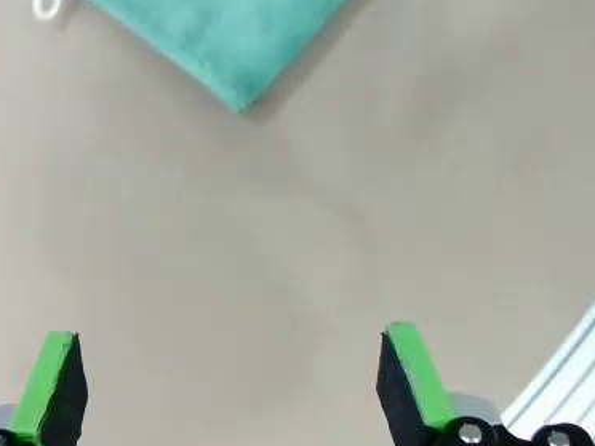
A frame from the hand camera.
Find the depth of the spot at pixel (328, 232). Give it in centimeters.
about 35.9 cm
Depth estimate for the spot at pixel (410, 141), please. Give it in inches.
about 14.0 in
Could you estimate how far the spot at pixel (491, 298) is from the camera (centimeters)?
about 35.8 cm
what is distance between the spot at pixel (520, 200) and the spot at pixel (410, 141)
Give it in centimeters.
about 8.2 cm
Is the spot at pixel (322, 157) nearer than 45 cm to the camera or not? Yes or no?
yes
